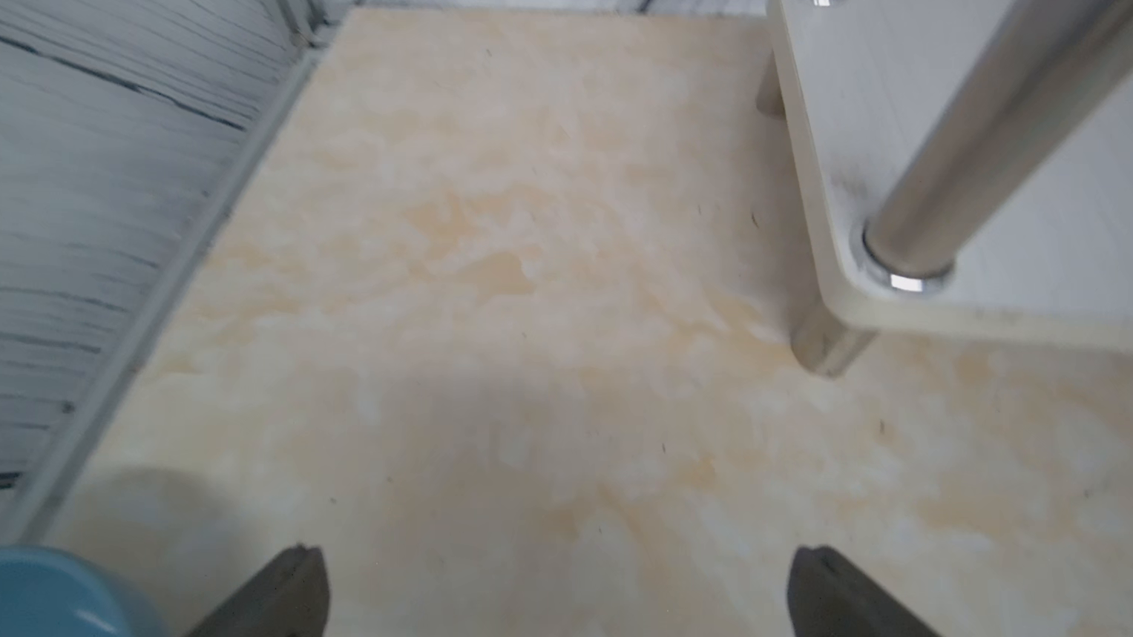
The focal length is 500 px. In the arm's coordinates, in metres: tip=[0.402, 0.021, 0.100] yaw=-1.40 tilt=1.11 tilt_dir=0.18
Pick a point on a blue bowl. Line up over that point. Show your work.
Blue bowl: at (17, 621)
Where the gripper would land: (550, 613)
Offset right in the picture ≈ -0.166 m
Offset up in the picture ≈ -0.003 m
Picture right, in the arm's axes = (cos(yaw), sin(yaw)) = (cos(-1.40), sin(-1.40)) = (0.170, -0.985)
Picture up, in the arm's axes = (-sin(yaw), cos(yaw)) = (0.985, 0.170)
Move = offset right × picture right + offset up × picture up = -0.166 × (0.170, -0.985) + (-0.003) × (0.985, 0.170) = (-0.031, 0.163) m
Goal = tip + move = (0.402, 0.021) + (-0.031, 0.163) = (0.371, 0.184) m
Distance to move = √((-0.031)² + 0.163²) = 0.166 m
Lined up before the move (within 0.02 m)? 0.166 ≥ 0.02, so no
